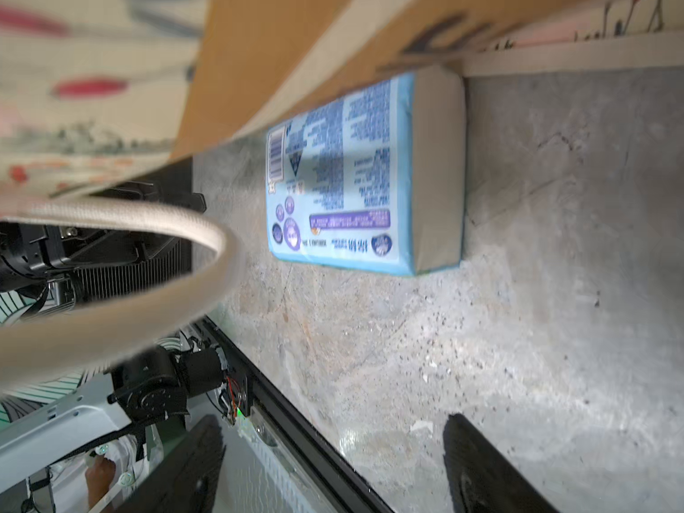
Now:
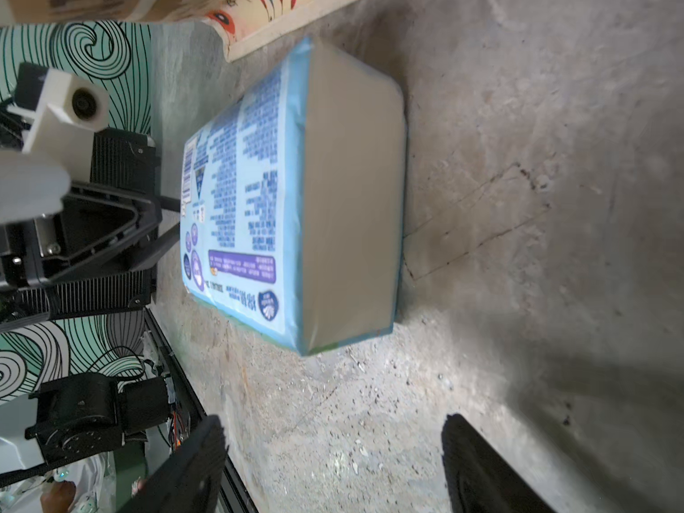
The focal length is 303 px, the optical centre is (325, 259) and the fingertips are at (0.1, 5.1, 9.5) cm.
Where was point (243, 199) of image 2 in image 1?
[352, 171]
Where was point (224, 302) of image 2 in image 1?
[325, 254]
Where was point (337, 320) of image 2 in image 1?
[431, 253]
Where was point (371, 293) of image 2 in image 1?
[448, 236]
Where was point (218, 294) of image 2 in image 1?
[318, 249]
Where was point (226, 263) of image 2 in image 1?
[333, 221]
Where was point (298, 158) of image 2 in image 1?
[408, 137]
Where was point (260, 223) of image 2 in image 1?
[372, 187]
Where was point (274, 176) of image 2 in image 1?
[387, 151]
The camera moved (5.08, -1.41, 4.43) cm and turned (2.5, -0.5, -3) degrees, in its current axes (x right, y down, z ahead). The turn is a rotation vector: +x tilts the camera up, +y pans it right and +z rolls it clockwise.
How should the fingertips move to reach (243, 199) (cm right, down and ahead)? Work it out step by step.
Match in image 1: (352, 171)
Lens distortion: small
Without the rotation = (352, 171) rotated by (-2.5, 0.5, 3) degrees = (359, 187)
Shift in x = 359 - 243 = 116 px
Pixels from centre = 359 - 325 = 34 px
Depth = (focal length * move right - pixels from centre * move ahead) / shift = (303 * 5.08 - 34 * 4.43) / 116 = (1539.24 - 150.62) / 116 = 1388.62 / 116 = 12.0 cm
Right of the camera ≈ -3.3 cm
Down from the camera ≈ -2.2 cm
Offset = (right, down, depth) - fingertips = (-3.3, -2.2, 12.0) - (0.1, 5.1, 9.5) = (-3.4, -7.3, 2.5) cm
If I closed now, would that point be between the fingertips? no
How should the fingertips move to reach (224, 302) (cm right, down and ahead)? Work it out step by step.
Match in image 1: (325, 254)
Lens distortion: small
Without the rotation = (325, 254) rotated by (-2.5, 0.5, 3) degrees = (328, 267)
Shift in x = 328 - 224 = 104 px
Pixels from centre = 328 - 325 = 3 px
Depth = (focal length * move right - pixels from centre * move ahead) / shift = (303 * 5.08 - 3 * 4.43) / 104 = (1539.24 - 13.29) / 104 = 1525.95 / 104 = 14.7 cm
Right of the camera ≈ -4.9 cm
Down from the camera ≈ 1.9 cm
Offset = (right, down, depth) - fingertips = (-4.9, 1.9, 14.7) - (0.1, 5.1, 9.5) = (-5.0, -3.2, 5.2) cm
If I closed now, would that point be between the fingertips? no
